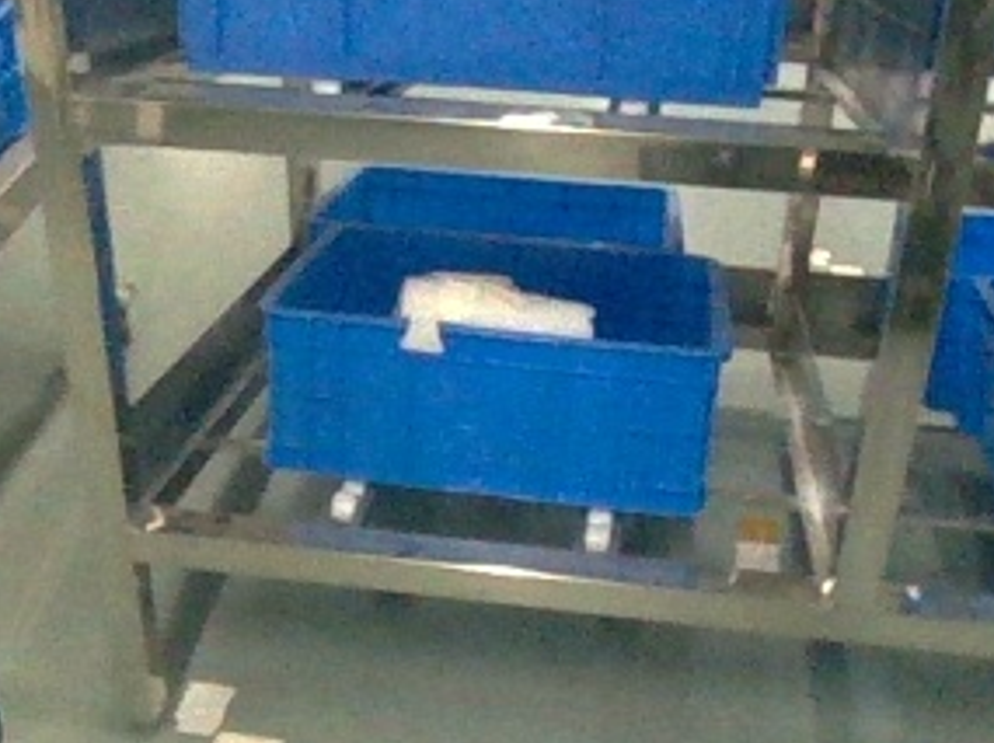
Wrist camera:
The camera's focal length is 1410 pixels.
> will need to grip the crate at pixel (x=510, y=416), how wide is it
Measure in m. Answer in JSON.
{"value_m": 0.41}
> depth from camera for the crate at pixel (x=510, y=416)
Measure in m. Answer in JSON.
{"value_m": 1.29}
